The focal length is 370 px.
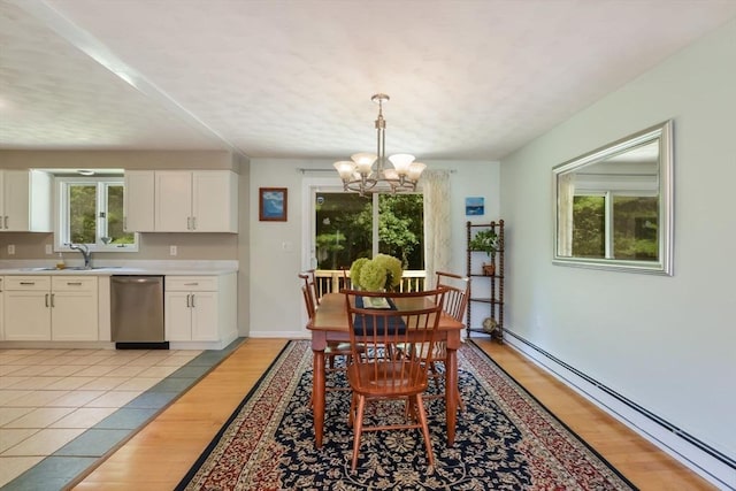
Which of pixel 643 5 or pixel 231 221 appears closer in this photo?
pixel 643 5

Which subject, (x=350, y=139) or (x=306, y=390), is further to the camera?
(x=350, y=139)

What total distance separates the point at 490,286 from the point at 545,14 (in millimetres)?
3469

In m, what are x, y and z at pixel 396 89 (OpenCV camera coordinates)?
(0.20, -1.10, 2.58)

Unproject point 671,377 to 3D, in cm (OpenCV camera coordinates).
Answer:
(177, 77, 214)

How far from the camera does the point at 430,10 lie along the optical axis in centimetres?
173

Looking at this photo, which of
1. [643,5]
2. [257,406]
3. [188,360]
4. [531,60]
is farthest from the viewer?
[188,360]

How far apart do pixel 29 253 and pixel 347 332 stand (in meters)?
4.72

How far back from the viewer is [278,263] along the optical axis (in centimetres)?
462

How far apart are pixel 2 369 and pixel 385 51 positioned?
4.32 meters

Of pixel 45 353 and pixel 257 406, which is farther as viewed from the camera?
pixel 45 353

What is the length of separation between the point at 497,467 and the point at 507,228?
3070mm

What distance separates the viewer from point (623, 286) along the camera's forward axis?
2.53 m

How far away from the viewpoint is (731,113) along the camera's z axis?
1798 mm

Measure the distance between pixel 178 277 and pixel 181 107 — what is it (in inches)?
73.9

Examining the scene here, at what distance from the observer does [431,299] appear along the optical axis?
3449 mm

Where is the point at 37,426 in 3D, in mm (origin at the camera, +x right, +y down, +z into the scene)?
(-2128, 1162, 2355)

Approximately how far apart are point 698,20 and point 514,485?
246cm

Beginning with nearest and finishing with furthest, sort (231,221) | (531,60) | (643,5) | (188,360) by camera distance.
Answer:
1. (643,5)
2. (531,60)
3. (188,360)
4. (231,221)

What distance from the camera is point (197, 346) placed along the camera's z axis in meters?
4.08

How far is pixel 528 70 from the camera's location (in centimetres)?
230

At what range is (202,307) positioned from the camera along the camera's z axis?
4016mm

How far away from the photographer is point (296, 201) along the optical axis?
462cm
